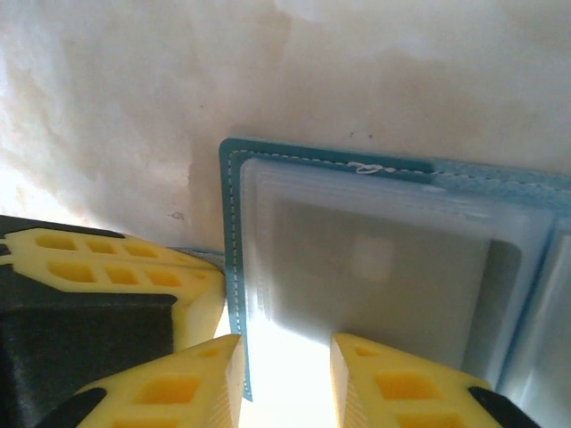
Tell me the distance from the viewpoint to the grey credit cards at (384, 267). Use centimetres. Number only.
Answer: 8.7
Can you estimate how far point (23, 308) is from point (28, 306), in centimetres? Number only.
Answer: 0.1
Which is nearer to the camera, would you say: point (182, 232) or point (275, 28)?
Answer: point (275, 28)
Find out if point (219, 127) is farther than 4 centimeters from the camera
Answer: yes
Which is closer to the camera if you compare point (23, 308) and point (267, 232)?
Answer: point (23, 308)
distance camera point (28, 306)
Use centimetres. Number only.
Answer: 6.6
Could you estimate how far point (417, 382) is from the camera, in centimetres? Number only.
Answer: 7.0
